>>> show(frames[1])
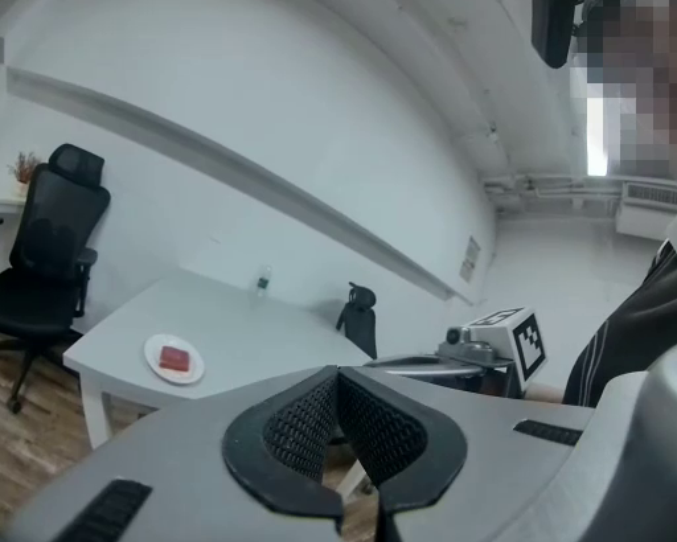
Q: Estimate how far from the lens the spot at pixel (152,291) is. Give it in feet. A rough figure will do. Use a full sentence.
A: Relative to the camera, the spot at pixel (152,291) sits at a depth of 2 feet.
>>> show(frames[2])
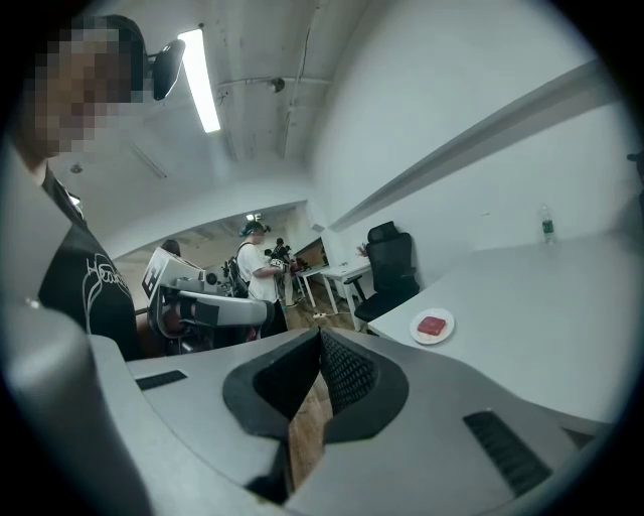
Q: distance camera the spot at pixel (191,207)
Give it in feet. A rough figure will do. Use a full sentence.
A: In this image, the depth of the spot at pixel (191,207) is roughly 7 feet.
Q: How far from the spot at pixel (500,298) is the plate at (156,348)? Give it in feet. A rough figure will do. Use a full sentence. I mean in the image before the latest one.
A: The estimated distance from the spot at pixel (500,298) to the plate at (156,348) is 11 feet.
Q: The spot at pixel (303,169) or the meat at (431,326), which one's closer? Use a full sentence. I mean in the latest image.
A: Of the spot at pixel (303,169) and the meat at (431,326), the one nearer the lens is the meat at (431,326).
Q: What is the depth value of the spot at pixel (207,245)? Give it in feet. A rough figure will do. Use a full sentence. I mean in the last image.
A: The spot at pixel (207,245) has a depth from the camera of 14 feet.
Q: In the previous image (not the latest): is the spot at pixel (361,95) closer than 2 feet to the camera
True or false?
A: false
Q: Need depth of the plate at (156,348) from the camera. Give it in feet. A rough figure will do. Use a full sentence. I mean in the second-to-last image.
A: In camera coordinates, the plate at (156,348) has a depth of 1 foot.
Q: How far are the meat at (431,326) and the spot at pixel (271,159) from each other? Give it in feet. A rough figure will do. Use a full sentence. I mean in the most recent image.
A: The spot at pixel (271,159) lies at a distance from the meat at (431,326) of about 10 feet.
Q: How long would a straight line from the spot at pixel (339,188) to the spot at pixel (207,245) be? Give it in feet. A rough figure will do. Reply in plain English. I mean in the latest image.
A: Straight-line distance, the spot at pixel (339,188) to the spot at pixel (207,245): 15 feet.
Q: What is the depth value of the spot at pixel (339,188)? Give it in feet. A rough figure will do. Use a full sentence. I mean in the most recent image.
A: The depth at the spot at pixel (339,188) is 6 feet.
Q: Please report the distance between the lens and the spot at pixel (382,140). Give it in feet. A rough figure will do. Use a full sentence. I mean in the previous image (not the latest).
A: Relative to the camera, the spot at pixel (382,140) sits at a depth of 4 feet.
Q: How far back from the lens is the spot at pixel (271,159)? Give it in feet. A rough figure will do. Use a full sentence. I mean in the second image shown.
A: The range from the camera to the spot at pixel (271,159) is 8 feet.
